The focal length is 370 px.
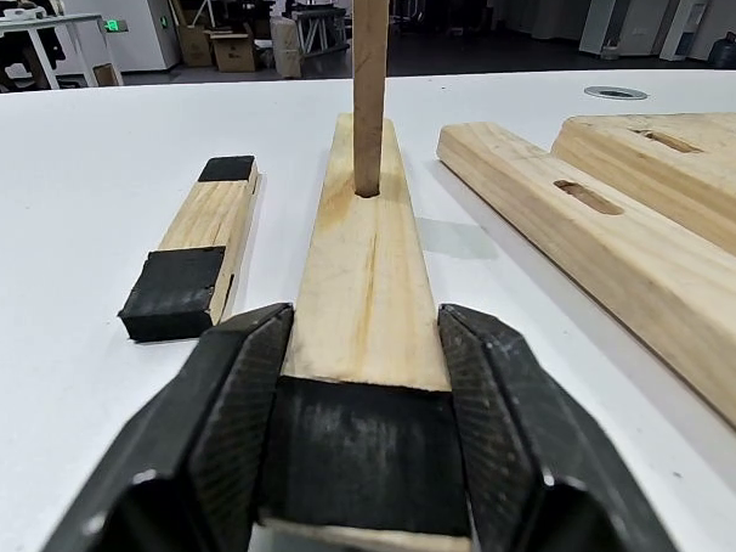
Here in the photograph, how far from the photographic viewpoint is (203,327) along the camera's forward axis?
11.1 centimetres

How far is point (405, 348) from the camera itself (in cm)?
9.0

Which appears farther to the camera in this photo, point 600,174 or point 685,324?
point 600,174

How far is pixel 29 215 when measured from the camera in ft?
0.577

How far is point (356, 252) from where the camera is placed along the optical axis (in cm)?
11.9

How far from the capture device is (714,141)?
174 millimetres

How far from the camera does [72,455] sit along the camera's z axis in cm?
8.5

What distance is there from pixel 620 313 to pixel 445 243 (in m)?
0.066

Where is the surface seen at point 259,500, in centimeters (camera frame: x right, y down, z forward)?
(-2.0, 4.2, 6.8)

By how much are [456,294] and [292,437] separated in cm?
7.4

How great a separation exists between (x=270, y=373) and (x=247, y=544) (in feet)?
0.103

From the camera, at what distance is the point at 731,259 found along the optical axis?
0.351ft

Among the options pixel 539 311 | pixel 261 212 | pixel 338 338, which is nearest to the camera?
pixel 338 338

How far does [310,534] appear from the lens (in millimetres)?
65

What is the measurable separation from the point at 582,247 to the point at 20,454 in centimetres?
16.9

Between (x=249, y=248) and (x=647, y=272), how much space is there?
0.452ft

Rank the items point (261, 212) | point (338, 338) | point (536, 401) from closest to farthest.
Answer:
point (536, 401), point (338, 338), point (261, 212)

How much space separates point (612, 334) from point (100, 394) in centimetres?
14.8

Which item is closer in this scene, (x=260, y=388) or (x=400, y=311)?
(x=260, y=388)

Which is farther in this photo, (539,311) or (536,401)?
(539,311)

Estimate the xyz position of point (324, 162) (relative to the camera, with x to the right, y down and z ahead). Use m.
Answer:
(-0.026, -0.068, 0.225)

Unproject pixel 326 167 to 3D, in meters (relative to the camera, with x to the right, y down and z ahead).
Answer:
(-0.025, -0.063, 0.220)

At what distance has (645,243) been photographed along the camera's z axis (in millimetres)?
115
